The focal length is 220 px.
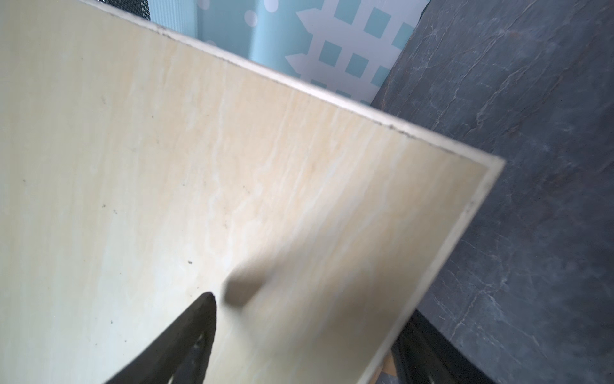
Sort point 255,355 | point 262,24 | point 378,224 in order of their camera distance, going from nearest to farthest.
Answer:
point 378,224, point 255,355, point 262,24

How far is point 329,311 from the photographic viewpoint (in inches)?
3.14

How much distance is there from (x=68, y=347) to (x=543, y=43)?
363 millimetres

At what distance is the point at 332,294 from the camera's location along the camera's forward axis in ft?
0.258

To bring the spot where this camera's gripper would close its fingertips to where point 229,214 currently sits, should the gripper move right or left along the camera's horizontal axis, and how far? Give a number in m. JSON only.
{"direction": "left", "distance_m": 0.031}

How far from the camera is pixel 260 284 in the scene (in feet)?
0.287

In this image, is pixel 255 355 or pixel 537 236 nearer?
pixel 255 355

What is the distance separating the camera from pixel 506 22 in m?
0.177

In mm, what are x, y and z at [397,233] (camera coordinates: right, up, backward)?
(31, -14, -70)

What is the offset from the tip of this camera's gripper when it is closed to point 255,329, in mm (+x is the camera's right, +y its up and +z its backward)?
(-20, -5, 5)

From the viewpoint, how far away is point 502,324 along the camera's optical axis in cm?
13.6

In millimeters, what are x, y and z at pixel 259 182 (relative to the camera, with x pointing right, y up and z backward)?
(-16, 2, -84)

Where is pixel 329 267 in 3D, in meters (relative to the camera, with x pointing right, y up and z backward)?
(0.010, -0.027, -0.078)

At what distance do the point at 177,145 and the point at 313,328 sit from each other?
91mm

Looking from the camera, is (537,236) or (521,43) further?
(521,43)

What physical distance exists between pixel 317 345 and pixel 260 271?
3.5 centimetres

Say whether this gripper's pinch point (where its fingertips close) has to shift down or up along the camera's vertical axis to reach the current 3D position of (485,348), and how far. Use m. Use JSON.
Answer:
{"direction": "down", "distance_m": 0.049}

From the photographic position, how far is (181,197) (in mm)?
97

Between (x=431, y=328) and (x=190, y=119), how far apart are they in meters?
0.115

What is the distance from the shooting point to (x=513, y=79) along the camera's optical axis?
16.3 cm

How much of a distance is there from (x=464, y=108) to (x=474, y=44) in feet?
0.192

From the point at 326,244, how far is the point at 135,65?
4.36 inches

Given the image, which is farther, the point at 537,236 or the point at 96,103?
the point at 537,236

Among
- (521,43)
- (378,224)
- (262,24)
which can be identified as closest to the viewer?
(378,224)

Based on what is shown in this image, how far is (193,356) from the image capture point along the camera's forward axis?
8.1 centimetres

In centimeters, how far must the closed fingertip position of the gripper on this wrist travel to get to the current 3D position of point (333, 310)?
2.1

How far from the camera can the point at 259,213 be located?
0.086 metres
